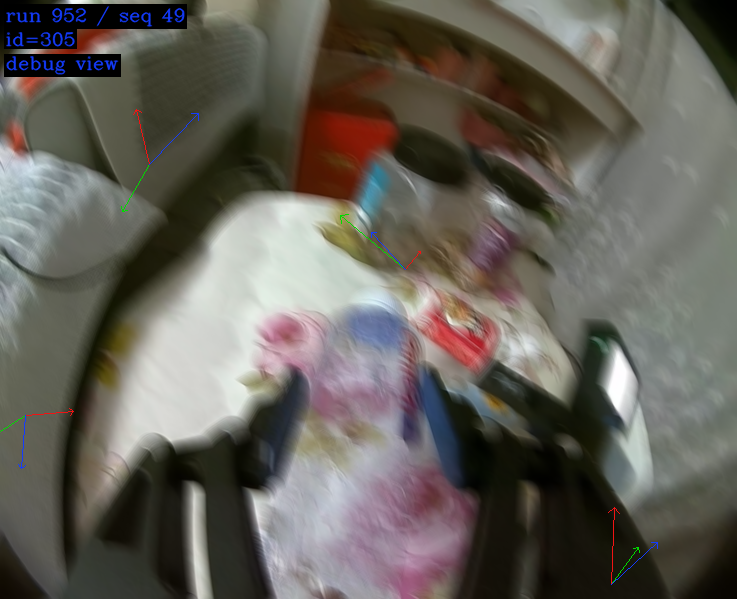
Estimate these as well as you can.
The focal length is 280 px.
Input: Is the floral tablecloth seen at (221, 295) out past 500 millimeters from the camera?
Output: Nope
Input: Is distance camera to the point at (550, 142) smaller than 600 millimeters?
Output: Nope
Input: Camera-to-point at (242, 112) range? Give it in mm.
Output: 638 millimeters
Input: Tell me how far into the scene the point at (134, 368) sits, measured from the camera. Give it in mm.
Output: 206 millimeters
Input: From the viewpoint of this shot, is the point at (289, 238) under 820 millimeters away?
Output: Yep
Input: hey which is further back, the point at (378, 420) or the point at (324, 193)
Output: The point at (324, 193)
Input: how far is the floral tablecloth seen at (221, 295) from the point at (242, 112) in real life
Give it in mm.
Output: 691 millimeters
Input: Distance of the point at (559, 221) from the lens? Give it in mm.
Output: 804 millimeters
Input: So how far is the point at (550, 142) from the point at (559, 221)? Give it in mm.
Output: 375 millimeters
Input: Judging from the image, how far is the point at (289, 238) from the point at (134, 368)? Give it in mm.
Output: 240 millimeters
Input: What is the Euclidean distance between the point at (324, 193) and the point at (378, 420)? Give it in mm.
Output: 831 millimeters
